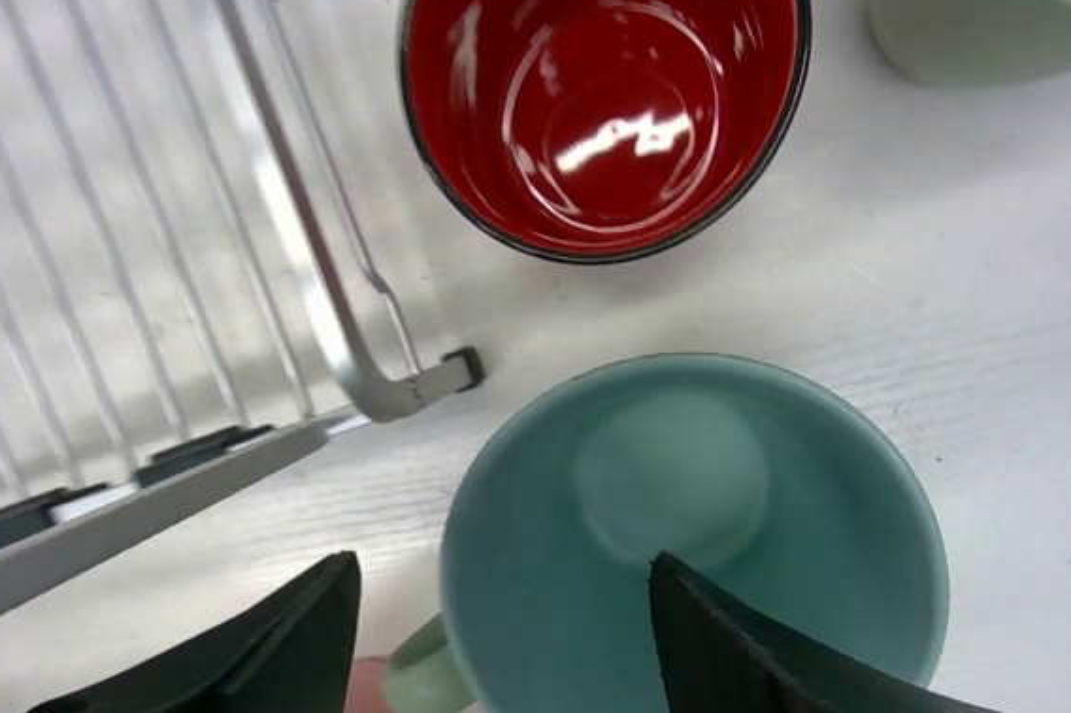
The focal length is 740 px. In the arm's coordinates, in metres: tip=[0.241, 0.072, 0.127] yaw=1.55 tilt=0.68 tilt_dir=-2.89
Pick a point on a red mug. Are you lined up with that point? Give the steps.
Red mug: at (594, 123)
Where the gripper would land if lowered vertically: (571, 437)
Error right in the image ~ 0.004 m
Error up in the image ~ 0.101 m
Image right, in the arm's axes = (cos(yaw), sin(yaw)) = (cos(1.55), sin(1.55)) = (0.021, 1.000)
Image up, in the arm's axes = (-sin(yaw), cos(yaw)) = (-1.000, 0.021)
Move = error right * image right + error up * image up = 0.004 * (0.021, 1.000) + 0.101 * (-1.000, 0.021) = (-0.101, 0.006) m
New position = tip + move = (0.241, 0.072) + (-0.101, 0.006) = (0.140, 0.078) m
Distance to move = sqrt((-0.101)**2 + 0.006**2) = 0.101 m
Lined up (within 0.02 m)? 0.101 >= 0.02, so no
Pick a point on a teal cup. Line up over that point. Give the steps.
Teal cup: at (724, 463)
Where the gripper would land if lowered vertically: (571, 437)
Error right in the image ~ 0.051 m
Error up in the image ~ -0.009 m
Image right, in the arm's axes = (cos(yaw), sin(yaw)) = (cos(1.55), sin(1.55)) = (0.021, 1.000)
Image up, in the arm's axes = (-sin(yaw), cos(yaw)) = (-1.000, 0.021)
Move = error right * image right + error up * image up = 0.051 * (0.021, 1.000) + (-0.009) * (-1.000, 0.021) = (0.010, 0.051) m
New position = tip + move = (0.241, 0.072) + (0.010, 0.051) = (0.251, 0.123) m
Distance to move = sqrt(0.010**2 + 0.051**2) = 0.052 m
Lined up before the move (within 0.02 m)? 0.052 >= 0.02, so no
